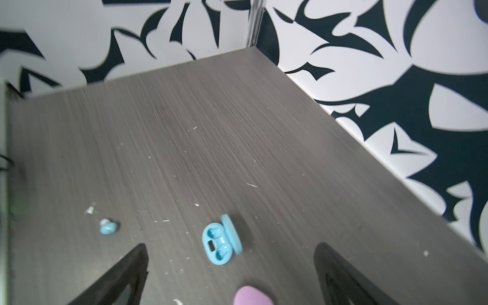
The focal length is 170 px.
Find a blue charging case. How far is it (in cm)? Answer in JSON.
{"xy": [221, 239], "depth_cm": 27.5}
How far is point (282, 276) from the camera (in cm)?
27.8
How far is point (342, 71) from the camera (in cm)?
47.5
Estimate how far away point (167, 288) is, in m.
0.250
